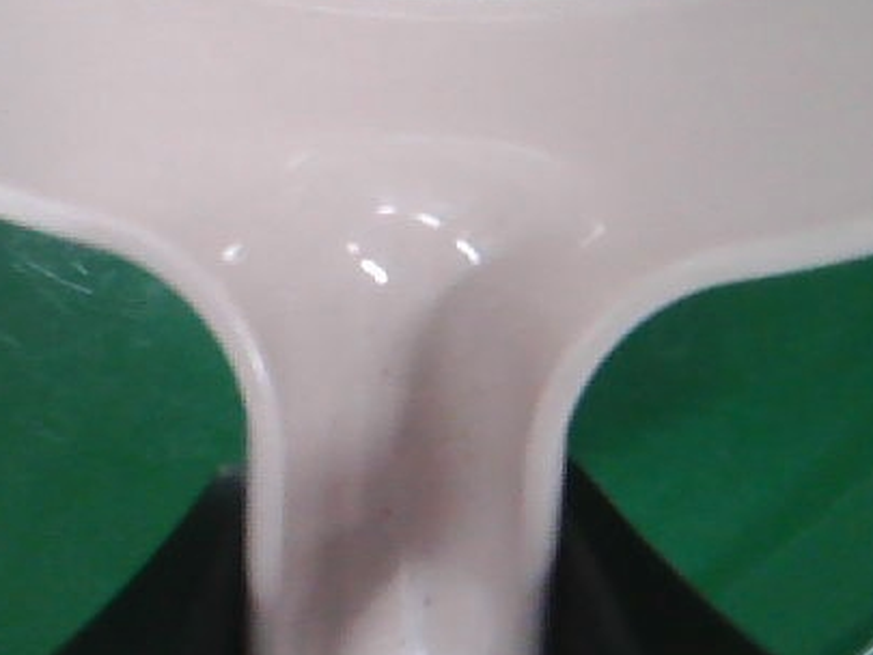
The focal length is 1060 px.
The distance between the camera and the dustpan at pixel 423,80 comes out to 14.3 cm.
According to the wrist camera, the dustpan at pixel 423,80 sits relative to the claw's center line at 4.3 cm up.
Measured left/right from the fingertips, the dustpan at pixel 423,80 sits 0.5 cm to the right.
